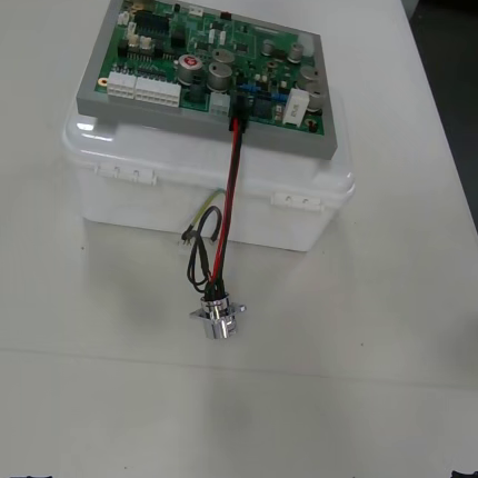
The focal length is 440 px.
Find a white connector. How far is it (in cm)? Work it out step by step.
Pixel: (116, 85)
Edge pixels: (107, 82), (134, 86)
Size in the image = sqrt((134 - 107)^2 + (86 - 82)^2) = 27 px
Real size: about 1.9 cm
Distance from the camera = focal length * real size / size in the image = 440 * 1.9 / 27 = 31.0 cm
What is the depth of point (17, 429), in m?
0.320
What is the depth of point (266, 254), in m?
0.459
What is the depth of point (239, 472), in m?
0.342
